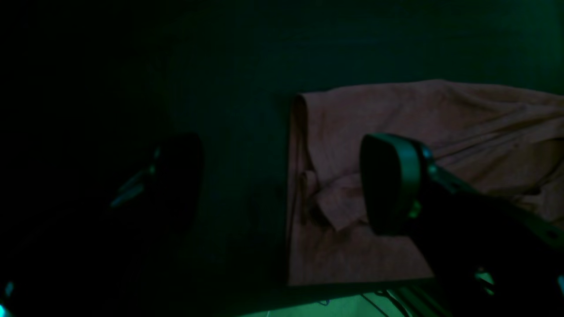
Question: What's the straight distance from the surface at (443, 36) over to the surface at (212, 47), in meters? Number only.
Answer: 0.224

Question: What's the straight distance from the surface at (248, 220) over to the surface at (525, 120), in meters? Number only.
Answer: 0.311

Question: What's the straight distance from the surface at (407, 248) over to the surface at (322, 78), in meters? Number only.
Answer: 0.181

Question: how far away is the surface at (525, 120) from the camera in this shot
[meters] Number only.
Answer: 0.254

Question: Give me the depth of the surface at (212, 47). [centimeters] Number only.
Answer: 20.6

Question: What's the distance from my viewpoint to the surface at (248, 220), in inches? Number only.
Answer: 8.4

